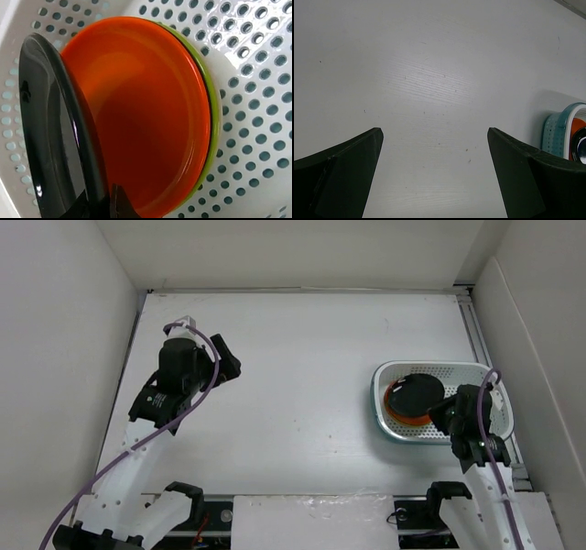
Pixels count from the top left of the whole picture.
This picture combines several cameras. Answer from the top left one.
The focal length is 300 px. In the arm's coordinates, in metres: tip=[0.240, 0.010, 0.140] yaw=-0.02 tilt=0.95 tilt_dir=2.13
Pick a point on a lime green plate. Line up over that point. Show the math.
Lime green plate: pixel (213, 115)
Going straight down, the gripper lands at: (173, 170)
Gap right in the picture ≈ 0.026 m
Gap up in the picture ≈ 0.038 m
Picture right, in the arm's axes = (cos(yaw), sin(yaw)) = (cos(-0.02), sin(-0.02)) = (1.000, -0.020)
Picture up, in the arm's axes = (-sin(yaw), cos(yaw)) = (0.020, 1.000)
Move = gap right × picture right + gap up × picture up = 0.026 × (1.000, -0.020) + 0.038 × (0.020, 1.000) = (0.027, 0.037) m
Target = tip + move = (0.240, 0.010) + (0.027, 0.037) = (0.267, 0.047) m
Distance to move = √(0.027² + 0.037²) = 0.046 m
Lined up before the move (within 0.02 m)? 0.046 ≥ 0.02, so no
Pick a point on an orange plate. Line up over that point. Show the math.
Orange plate: pixel (148, 110)
Going straight down, the gripper lands at: (173, 170)
Gap right in the picture ≈ -0.021 m
Gap up in the picture ≈ 0.042 m
Picture right, in the arm's axes = (cos(yaw), sin(yaw)) = (cos(-0.02), sin(-0.02)) = (1.000, -0.020)
Picture up, in the arm's axes = (-sin(yaw), cos(yaw)) = (0.020, 1.000)
Move = gap right × picture right + gap up × picture up = -0.021 × (1.000, -0.020) + 0.042 × (0.020, 1.000) = (-0.020, 0.042) m
Target = tip + move = (0.240, 0.010) + (-0.020, 0.042) = (0.220, 0.052) m
Distance to move = √((-0.020)² + 0.042²) = 0.047 m
Lined up before the move (within 0.02 m)? 0.047 ≥ 0.02, so no
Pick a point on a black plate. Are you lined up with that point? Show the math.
Black plate: pixel (50, 133)
Going straight down, the gripper lands at: (173, 170)
Gap right in the picture ≈ -0.066 m
Gap up in the picture ≈ 0.027 m
Picture right, in the arm's axes = (cos(yaw), sin(yaw)) = (cos(-0.02), sin(-0.02)) = (1.000, -0.020)
Picture up, in the arm's axes = (-sin(yaw), cos(yaw)) = (0.020, 1.000)
Move = gap right × picture right + gap up × picture up = -0.066 × (1.000, -0.020) + 0.027 × (0.020, 1.000) = (-0.065, 0.028) m
Target = tip + move = (0.240, 0.010) + (-0.065, 0.028) = (0.175, 0.038) m
Distance to move = √((-0.065)² + 0.028²) = 0.071 m
Lined up (within 0.02 m)? 0.071 ≥ 0.02, so no
